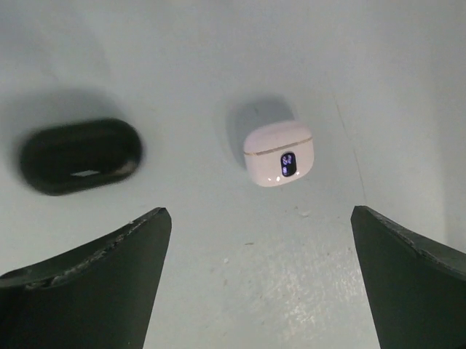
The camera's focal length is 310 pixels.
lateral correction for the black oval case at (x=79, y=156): Left.
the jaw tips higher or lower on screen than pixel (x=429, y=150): Lower.
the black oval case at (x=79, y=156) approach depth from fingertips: 1.5 in.
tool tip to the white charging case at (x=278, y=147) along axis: 3.0 in.
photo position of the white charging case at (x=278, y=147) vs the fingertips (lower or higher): Higher.
